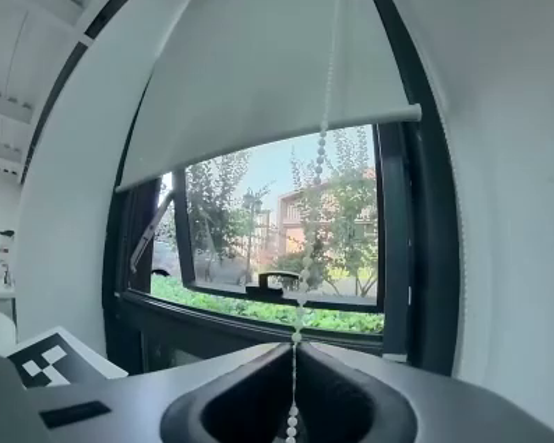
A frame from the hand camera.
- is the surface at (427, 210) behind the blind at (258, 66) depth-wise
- no
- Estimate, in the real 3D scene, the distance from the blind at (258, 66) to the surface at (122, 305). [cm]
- 68.6 centimeters
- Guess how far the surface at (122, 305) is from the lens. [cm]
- 49.7 centimeters
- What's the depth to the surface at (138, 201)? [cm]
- 61.1 centimeters
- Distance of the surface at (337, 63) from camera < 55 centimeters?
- yes
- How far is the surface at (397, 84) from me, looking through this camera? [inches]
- 10.2 inches
